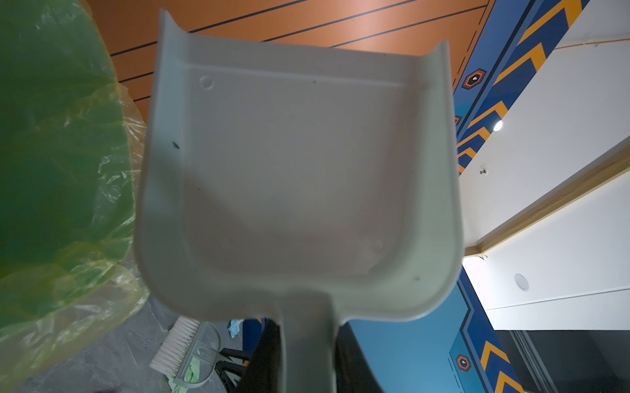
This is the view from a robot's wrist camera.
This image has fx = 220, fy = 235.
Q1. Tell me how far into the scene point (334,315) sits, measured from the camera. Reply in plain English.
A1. Roughly 7.5 centimetres.

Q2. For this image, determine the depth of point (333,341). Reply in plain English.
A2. Roughly 7.2 centimetres from the viewpoint.

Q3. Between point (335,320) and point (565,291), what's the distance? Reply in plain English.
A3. Roughly 195.6 centimetres in a straight line.

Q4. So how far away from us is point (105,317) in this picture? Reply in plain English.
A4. Looks like 13.4 centimetres.

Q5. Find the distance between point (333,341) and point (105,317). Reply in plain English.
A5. Around 14.7 centimetres.

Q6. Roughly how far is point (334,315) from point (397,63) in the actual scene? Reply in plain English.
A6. Approximately 10.8 centimetres.

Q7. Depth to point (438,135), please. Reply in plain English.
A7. The camera is 9.8 centimetres from point (438,135).

